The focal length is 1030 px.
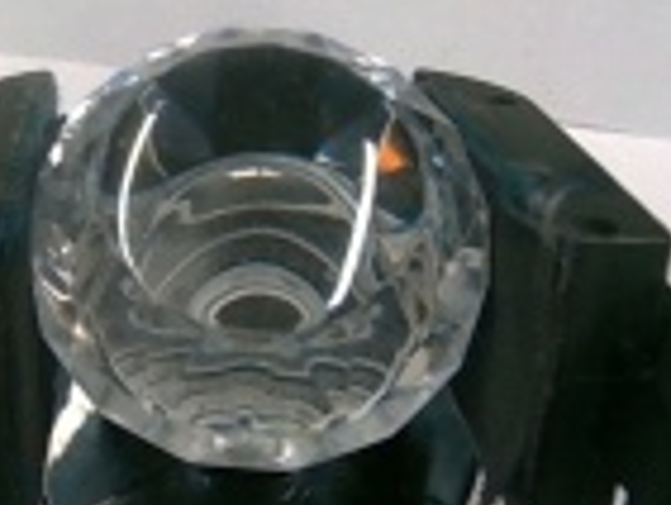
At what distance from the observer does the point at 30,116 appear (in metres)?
0.099

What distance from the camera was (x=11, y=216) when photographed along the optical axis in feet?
0.275

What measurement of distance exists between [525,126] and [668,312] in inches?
1.07

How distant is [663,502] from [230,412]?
0.035 meters

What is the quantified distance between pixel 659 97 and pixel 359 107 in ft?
0.257

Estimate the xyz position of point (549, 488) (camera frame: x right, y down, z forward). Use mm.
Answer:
(18, 20, 93)

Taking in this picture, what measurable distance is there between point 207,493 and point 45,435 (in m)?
0.021

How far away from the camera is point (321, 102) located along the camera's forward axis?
104 mm

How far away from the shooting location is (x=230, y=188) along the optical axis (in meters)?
0.102

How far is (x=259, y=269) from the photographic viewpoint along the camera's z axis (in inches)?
3.89

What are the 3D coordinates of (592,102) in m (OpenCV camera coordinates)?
(0.038, -0.023, 0.164)

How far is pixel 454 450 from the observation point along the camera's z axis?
11.0 centimetres

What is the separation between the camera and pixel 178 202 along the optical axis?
0.100m

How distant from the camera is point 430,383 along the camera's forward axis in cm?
9.2

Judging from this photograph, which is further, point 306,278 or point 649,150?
point 649,150

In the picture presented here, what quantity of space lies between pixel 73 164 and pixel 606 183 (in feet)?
0.157

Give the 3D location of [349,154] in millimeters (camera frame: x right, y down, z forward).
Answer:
(1, -10, 102)

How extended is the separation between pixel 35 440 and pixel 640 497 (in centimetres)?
5.0

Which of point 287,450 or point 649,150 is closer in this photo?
point 287,450

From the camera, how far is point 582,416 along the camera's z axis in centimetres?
9.0
